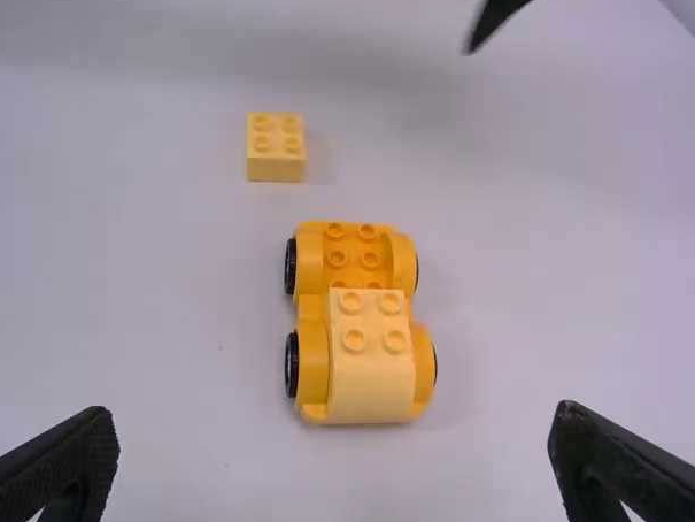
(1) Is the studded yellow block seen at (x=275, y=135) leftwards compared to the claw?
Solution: Yes
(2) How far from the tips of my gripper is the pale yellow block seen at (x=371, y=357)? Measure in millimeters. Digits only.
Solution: 74
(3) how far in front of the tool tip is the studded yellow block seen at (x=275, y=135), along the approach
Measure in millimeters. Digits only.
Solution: 184
